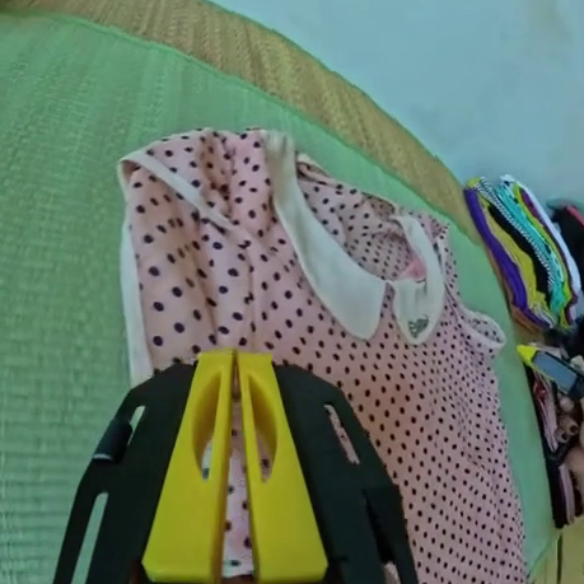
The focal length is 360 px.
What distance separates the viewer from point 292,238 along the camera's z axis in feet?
1.168

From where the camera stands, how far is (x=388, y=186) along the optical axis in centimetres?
63.2

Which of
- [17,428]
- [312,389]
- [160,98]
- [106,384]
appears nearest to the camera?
[312,389]

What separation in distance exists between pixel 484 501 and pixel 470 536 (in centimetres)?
6.3

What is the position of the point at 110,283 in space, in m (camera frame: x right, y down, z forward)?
(-0.123, -0.010, 0.225)

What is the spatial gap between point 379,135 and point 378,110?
149 mm

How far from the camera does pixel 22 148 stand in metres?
0.219

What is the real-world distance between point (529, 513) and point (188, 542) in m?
0.816

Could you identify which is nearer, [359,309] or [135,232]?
[135,232]

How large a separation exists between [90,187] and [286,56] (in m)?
0.555

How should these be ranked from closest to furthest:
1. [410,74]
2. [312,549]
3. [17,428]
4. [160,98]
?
1. [312,549]
2. [17,428]
3. [160,98]
4. [410,74]

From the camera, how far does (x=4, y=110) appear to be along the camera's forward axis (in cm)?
22.1

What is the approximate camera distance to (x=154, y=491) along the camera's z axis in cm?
6.4

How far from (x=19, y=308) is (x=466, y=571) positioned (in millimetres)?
553

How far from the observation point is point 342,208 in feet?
1.407

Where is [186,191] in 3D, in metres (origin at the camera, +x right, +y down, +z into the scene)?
(-0.084, -0.085, 0.286)

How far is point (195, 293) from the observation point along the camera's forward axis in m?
0.253

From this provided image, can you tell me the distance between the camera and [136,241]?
0.239m

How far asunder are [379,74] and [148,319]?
83.0cm

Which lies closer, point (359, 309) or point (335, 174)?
point (359, 309)

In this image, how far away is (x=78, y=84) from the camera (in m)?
0.282

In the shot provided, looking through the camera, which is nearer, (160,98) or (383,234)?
(160,98)

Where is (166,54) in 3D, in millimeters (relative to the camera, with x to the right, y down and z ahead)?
(-144, -311, 391)
